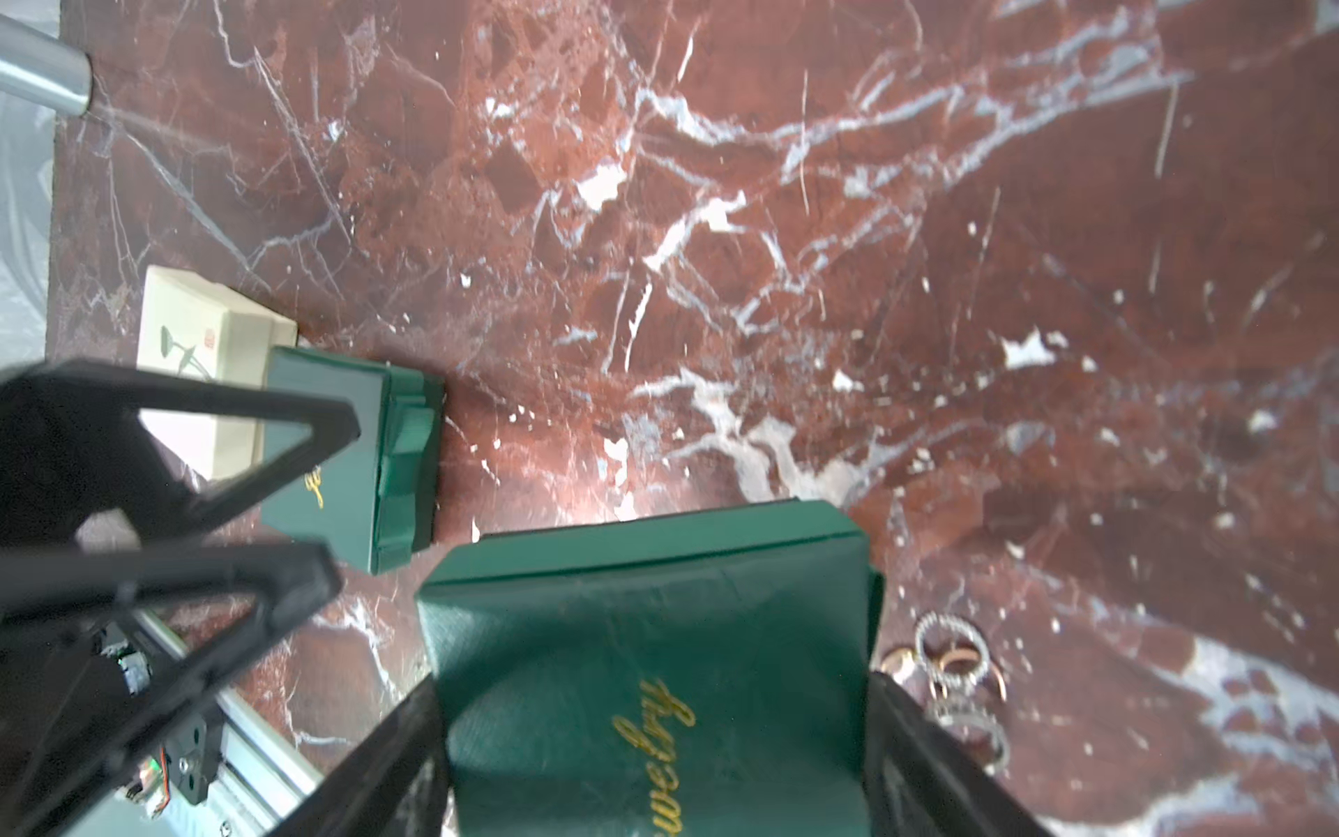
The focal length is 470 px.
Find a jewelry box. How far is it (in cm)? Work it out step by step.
Position in the image: (653, 579)
Edge pixels: (434, 668), (868, 668)
Size in pixels = 868 − 434 = 434 px
Physical size ≈ 7.9 cm
Depth = focal length × physical size ÷ size in pixels = 470 × 7.9 ÷ 434 = 8.6 cm
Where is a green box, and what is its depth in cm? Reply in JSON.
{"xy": [653, 651], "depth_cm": 8.6}
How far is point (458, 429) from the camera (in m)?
0.23
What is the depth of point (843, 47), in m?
0.15
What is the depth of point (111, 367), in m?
0.15
